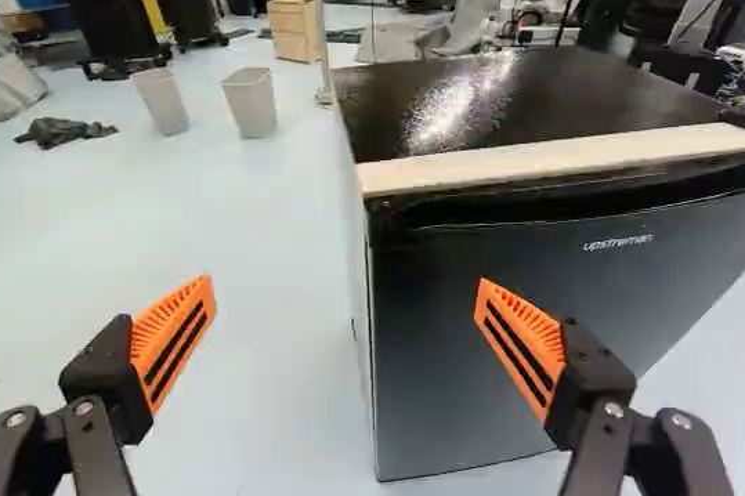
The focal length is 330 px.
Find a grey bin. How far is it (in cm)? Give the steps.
Pixel: (248, 90)
Edges: (245, 68), (254, 138)
Span in the image = √((254 - 245)² + (138 - 68)²) = 71 px
Real span ≈ 43.9 cm
Distance from the camera = focal length × real span / span in the image = 330 × 43.9 / 71 = 204.0 cm
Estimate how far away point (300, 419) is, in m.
0.855
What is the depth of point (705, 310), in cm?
43.9
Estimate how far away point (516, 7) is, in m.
2.145
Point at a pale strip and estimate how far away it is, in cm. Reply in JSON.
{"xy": [659, 145], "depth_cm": 32.5}
